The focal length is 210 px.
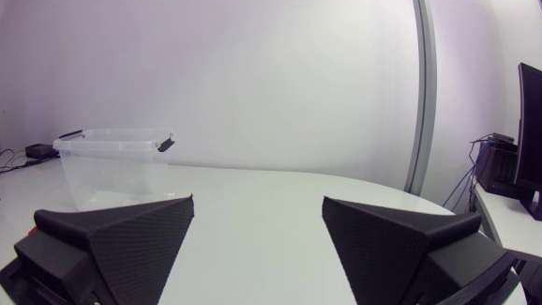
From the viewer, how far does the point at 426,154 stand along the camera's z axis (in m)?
0.577

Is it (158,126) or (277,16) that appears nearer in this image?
(277,16)

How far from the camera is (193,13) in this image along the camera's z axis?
65.8cm

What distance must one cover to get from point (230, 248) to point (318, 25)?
788 mm

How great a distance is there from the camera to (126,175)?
35.2 cm

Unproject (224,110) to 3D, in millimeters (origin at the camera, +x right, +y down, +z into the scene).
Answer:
(-170, -156, 764)

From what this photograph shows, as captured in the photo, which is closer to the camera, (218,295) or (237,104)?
(218,295)

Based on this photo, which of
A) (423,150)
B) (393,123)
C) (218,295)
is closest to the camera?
(218,295)

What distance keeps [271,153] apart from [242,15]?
544 millimetres

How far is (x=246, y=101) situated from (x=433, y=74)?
67.2 cm

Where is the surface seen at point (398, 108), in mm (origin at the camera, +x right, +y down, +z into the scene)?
(558, -188, 801)

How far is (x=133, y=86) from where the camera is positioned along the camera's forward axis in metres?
0.710

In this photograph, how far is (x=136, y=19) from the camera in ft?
2.081

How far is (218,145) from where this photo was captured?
0.793m

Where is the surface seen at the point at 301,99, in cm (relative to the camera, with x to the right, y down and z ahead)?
(11.4, -19.5, 77.3)

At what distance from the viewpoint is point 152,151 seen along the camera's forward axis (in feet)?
1.162

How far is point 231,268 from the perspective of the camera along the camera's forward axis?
298 millimetres

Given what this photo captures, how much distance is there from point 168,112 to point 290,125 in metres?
0.474

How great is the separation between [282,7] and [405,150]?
2.652 ft

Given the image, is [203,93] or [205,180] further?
[203,93]

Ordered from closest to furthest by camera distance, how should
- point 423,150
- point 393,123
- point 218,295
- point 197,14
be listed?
point 218,295
point 423,150
point 197,14
point 393,123

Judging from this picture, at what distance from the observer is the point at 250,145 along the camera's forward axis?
2.631ft

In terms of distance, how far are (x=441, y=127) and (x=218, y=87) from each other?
3.411 ft
